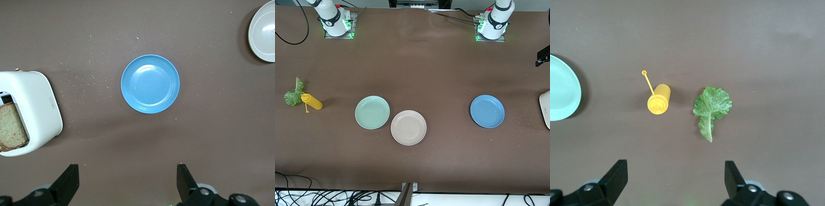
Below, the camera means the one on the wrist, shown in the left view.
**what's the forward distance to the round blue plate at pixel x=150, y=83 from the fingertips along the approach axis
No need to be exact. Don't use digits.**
forty-two centimetres

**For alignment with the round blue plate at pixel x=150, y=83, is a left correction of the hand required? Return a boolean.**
false

